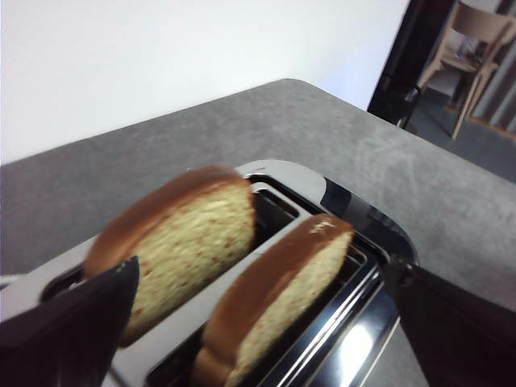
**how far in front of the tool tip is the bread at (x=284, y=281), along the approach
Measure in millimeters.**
Around 19 millimeters to go.

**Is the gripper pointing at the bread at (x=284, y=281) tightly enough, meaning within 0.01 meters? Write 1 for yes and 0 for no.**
0

